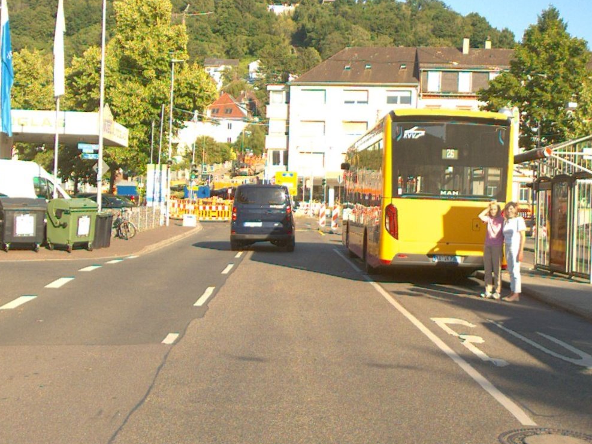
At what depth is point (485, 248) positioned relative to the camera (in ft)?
55.5

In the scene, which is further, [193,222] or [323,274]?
[193,222]

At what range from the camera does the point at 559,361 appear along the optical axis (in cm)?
996

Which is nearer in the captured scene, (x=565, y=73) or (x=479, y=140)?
(x=479, y=140)

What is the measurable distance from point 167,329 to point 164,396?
405 cm

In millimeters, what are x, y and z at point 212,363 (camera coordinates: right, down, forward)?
(-819, 1316, 9496)

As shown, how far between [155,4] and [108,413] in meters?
56.9

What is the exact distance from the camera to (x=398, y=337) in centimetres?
1140

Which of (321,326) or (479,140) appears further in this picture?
(479,140)

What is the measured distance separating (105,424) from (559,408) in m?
3.52

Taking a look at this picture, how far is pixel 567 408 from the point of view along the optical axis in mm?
7636

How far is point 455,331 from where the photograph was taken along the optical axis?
1216cm

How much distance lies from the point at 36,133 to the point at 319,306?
80.5ft

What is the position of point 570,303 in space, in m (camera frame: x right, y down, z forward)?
(4.25, 1.20, 14.99)

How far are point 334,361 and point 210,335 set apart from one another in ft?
7.28

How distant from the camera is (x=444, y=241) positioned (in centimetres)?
1839

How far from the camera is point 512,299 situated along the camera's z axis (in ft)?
53.9

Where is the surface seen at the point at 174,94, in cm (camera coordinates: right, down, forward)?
(-772, -771, 6128)

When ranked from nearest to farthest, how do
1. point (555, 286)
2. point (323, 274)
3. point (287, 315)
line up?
point (287, 315) < point (555, 286) < point (323, 274)

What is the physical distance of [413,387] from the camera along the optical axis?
8330mm

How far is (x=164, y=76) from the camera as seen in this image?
203 ft

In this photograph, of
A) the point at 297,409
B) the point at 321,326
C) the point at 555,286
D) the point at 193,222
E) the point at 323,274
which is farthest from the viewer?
the point at 193,222

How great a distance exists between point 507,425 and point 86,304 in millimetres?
9268
